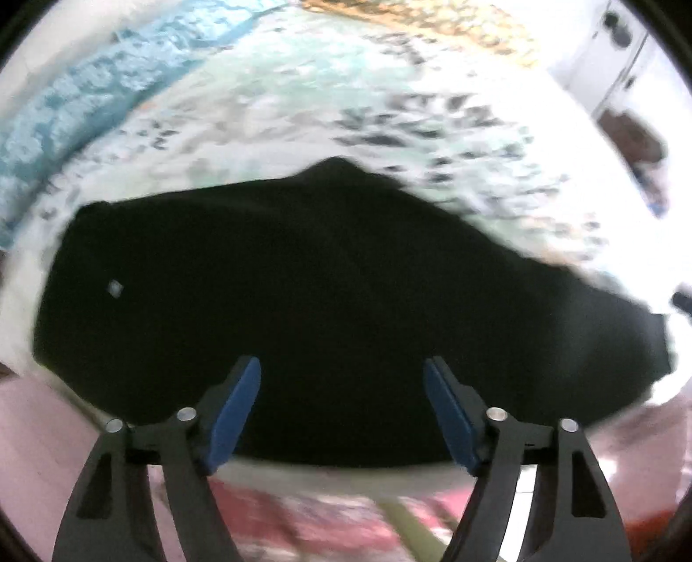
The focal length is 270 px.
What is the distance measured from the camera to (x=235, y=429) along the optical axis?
7.8 centimetres

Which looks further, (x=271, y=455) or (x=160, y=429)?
(x=271, y=455)

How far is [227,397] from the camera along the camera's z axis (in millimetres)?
80

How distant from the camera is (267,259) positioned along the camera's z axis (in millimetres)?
206

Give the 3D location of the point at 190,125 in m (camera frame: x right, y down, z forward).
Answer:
(-0.230, -0.234, 0.308)

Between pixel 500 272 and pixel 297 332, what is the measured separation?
19.5cm

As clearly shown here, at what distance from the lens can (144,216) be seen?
8.36 inches

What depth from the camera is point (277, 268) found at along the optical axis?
0.666 feet

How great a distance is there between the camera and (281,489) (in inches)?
6.05

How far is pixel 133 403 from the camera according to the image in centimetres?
14.2

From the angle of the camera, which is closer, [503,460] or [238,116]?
[503,460]

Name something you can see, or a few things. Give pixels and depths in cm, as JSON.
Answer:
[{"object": "leaf-patterned bed sheet", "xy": [264, 106], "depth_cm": 34.3}]

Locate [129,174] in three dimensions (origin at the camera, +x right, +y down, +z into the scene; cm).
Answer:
(-28.6, -14.4, 25.5)

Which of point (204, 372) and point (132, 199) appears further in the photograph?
point (132, 199)

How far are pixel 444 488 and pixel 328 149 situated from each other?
377 mm

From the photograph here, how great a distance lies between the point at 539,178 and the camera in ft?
1.192

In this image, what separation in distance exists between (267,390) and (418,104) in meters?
0.492

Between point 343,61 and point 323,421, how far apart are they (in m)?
0.646
